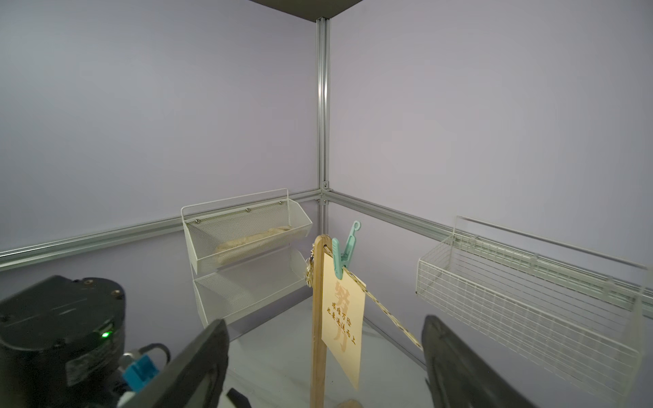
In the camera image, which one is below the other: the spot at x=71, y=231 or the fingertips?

The fingertips.

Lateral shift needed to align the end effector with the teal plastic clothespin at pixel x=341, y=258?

2.3 cm to the right.

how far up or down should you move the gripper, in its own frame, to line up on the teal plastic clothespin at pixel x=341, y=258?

11.9 cm down.

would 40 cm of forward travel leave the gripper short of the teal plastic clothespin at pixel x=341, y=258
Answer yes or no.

No.

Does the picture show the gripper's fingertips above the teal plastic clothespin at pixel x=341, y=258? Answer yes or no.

No.

